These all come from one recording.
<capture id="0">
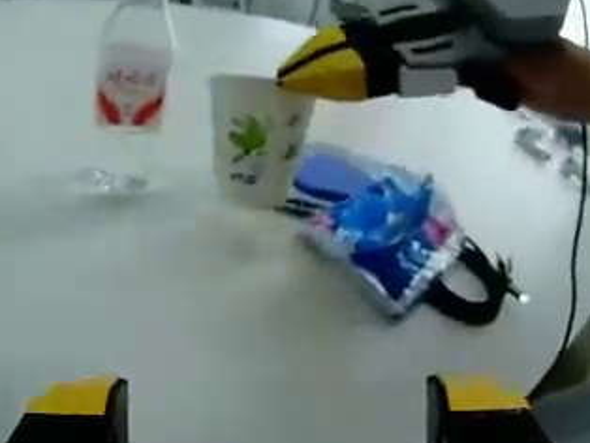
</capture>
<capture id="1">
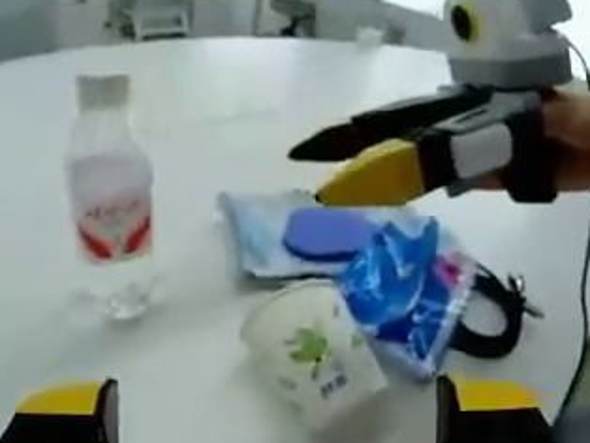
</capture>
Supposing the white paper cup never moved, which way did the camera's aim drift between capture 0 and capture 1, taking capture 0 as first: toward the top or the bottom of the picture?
the top

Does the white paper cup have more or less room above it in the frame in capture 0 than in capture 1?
less

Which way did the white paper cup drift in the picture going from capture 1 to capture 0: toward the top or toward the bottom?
toward the top

